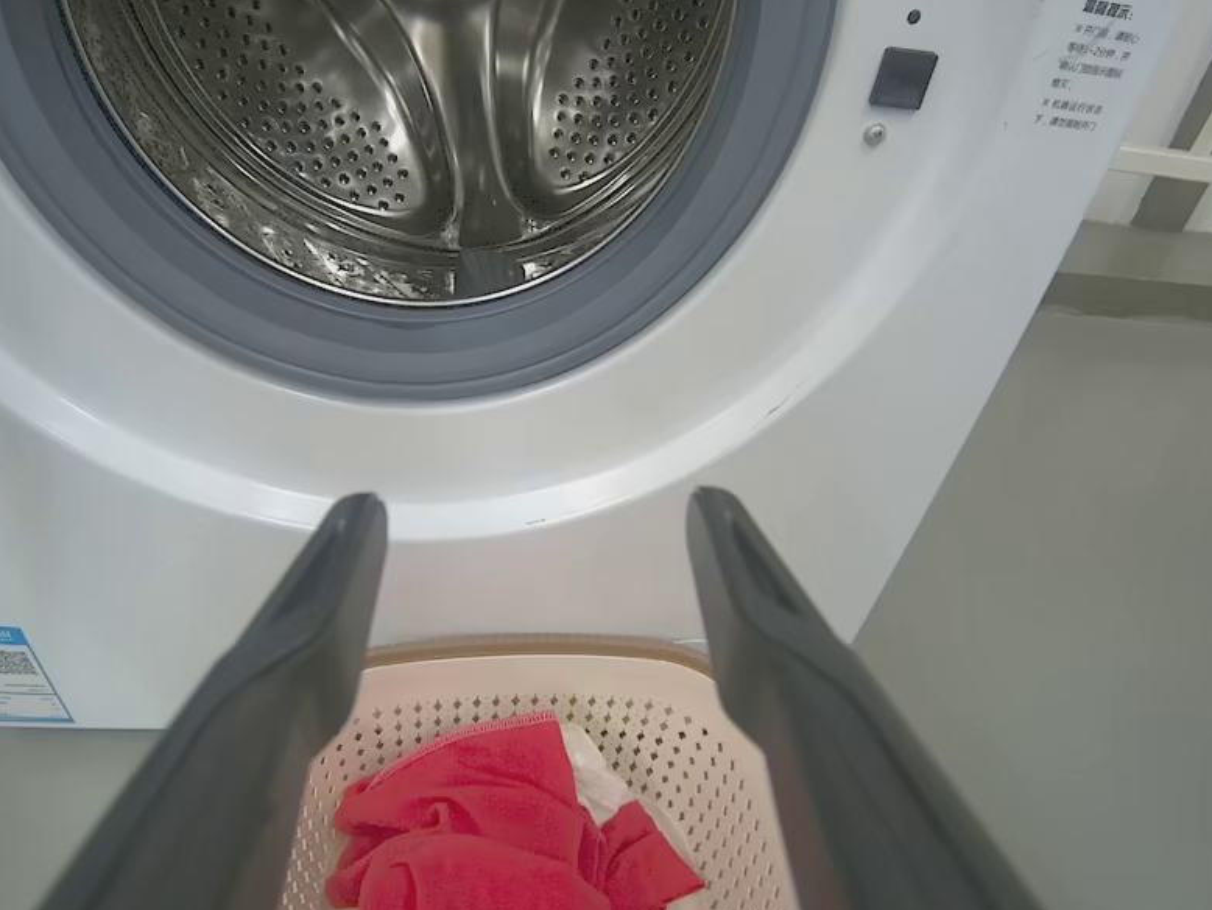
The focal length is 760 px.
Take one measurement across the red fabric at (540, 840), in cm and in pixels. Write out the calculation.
Physical size ≈ 19.1 cm
Edge pixels: (349, 840), (667, 840)
Apparent size = 667 − 349 = 318 px
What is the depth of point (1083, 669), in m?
0.625
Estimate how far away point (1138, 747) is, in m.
0.568
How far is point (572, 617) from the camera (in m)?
0.451
